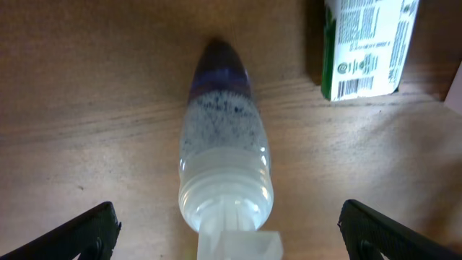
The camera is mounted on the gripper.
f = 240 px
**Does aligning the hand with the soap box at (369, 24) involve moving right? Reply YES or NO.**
YES.

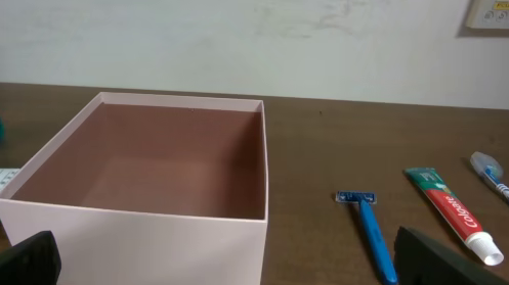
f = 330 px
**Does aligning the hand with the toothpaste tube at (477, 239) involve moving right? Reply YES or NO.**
YES.

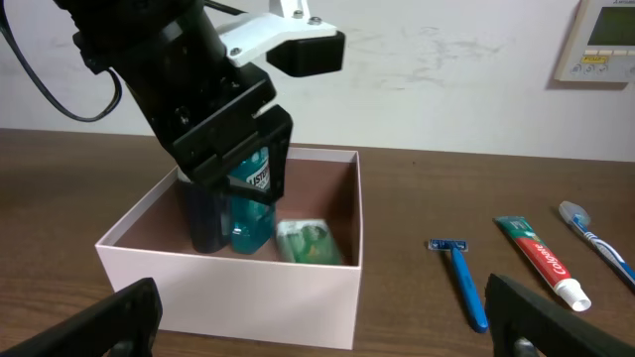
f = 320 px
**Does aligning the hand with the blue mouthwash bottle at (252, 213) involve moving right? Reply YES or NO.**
NO.

